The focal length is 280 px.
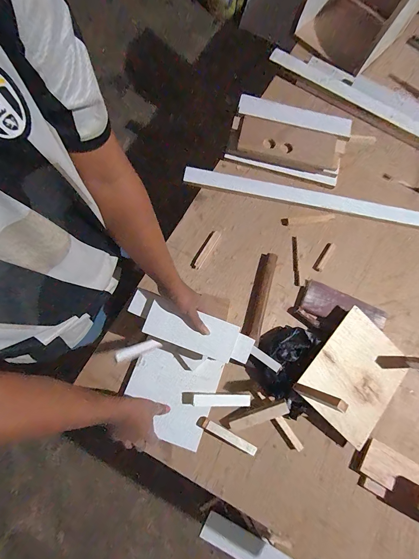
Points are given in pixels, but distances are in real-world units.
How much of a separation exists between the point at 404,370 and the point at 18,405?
0.82 metres

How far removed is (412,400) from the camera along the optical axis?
698mm

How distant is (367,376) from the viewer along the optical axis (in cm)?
67.9

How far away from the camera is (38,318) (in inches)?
14.19

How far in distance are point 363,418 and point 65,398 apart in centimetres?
64.2

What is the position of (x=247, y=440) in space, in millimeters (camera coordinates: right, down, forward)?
(89, 376, 648)

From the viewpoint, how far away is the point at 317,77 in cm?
87.7

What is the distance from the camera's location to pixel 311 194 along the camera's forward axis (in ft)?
2.68

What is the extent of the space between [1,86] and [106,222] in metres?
0.23

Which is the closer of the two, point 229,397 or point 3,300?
point 3,300

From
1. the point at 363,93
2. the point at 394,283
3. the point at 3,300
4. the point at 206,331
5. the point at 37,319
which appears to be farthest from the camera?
the point at 363,93

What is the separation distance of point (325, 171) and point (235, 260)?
1.211 ft

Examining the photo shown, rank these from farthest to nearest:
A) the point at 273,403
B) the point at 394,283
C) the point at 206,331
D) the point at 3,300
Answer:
the point at 394,283 → the point at 273,403 → the point at 206,331 → the point at 3,300

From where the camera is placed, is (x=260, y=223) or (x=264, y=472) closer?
(x=264, y=472)

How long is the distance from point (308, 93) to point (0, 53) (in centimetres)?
95.5

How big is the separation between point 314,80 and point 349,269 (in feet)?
2.02

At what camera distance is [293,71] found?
2.953 ft

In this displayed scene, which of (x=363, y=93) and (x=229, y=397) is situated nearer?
(x=229, y=397)

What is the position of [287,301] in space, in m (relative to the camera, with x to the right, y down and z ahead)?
(0.212, 0.060, 0.754)

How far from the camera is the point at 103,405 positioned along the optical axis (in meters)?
0.51

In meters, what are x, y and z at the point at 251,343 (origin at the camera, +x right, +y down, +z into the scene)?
(0.094, 0.145, 0.624)

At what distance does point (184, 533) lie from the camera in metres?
1.22

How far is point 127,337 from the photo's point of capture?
716 mm
